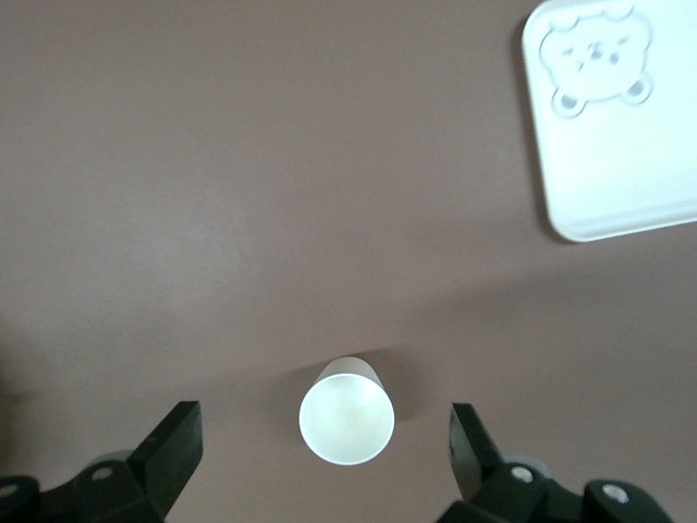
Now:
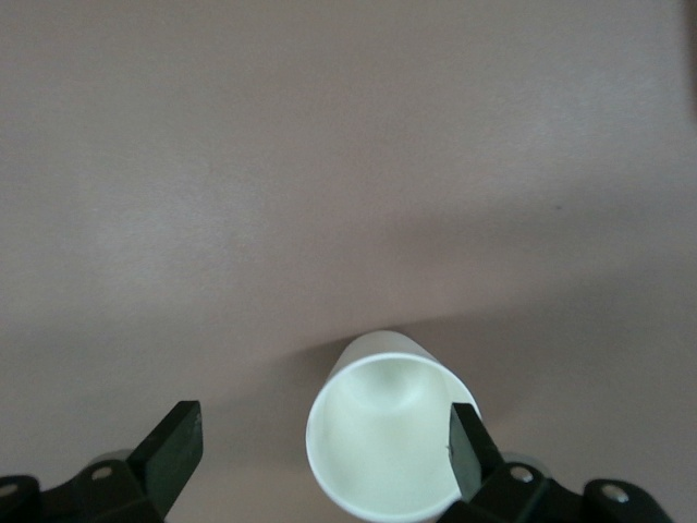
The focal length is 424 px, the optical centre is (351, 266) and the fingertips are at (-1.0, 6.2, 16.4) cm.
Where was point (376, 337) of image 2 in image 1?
[343, 361]
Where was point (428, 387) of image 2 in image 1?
[373, 393]
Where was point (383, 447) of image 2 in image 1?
[345, 428]
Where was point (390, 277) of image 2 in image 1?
[352, 323]
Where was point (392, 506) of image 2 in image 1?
[350, 458]
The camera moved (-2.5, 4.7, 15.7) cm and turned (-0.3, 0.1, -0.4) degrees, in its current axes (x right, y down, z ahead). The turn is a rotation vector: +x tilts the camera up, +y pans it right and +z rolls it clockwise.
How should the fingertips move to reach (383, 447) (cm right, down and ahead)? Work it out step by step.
In image 1: (345, 428)
Lens distortion: small
With the camera's turn undone = (345, 428) rotated by (0.3, -0.1, 0.4) degrees = (343, 425)
Parallax in x = 343 - 383 = -40 px
Pixels from centre = 343 - 351 = -8 px
Depth = (focal length * move right - pixels from centre * move ahead) / parallax = (424 * (-2.5) - (-8) * 15.7) / (-40) = (-1060 - (-125.6)) / (-40) = -934.4 / (-40) = 23.4 cm
Right of the camera = (x - centre x) * depth / focal length = (383 - 351) * 23.4 / 424 = 1.8 cm
Down from the camera = (y - centre y) * depth / focal length = (447 - 266) * 23.4 / 424 = 10.0 cm
Offset = (right, down, depth) - fingertips = (1.8, 10.0, 23.4) - (-1.0, 6.2, 16.4) = (2.8, 3.8, 7.0) cm
Between the fingers? no
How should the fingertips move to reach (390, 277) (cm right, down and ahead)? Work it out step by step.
In image 1: (352, 323)
Lens distortion: small
With the camera's turn undone = (352, 323) rotated by (0.3, -0.1, 0.4) degrees = (351, 321)
Parallax in y = 321 - 277 = 44 px
Pixels from centre = 321 - 266 = 55 px
Depth = (focal length * move down - pixels from centre * move ahead) / parallax = (424 * 4.7 - 55 * 15.7) / 44 = (1992.8 - 863.5) / 44 = 1129.3 / 44 = 25.7 cm
Right of the camera = (x - centre x) * depth / focal length = (390 - 351) * 25.7 / 424 = 2.4 cm
Down from the camera = (y - centre y) * depth / focal length = (277 - 266) * 25.7 / 424 = 0.7 cm
Offset = (right, down, depth) - fingertips = (2.4, 0.7, 25.7) - (-1.0, 6.2, 16.4) = (3.4, -5.5, 9.3) cm
Between the fingers? no
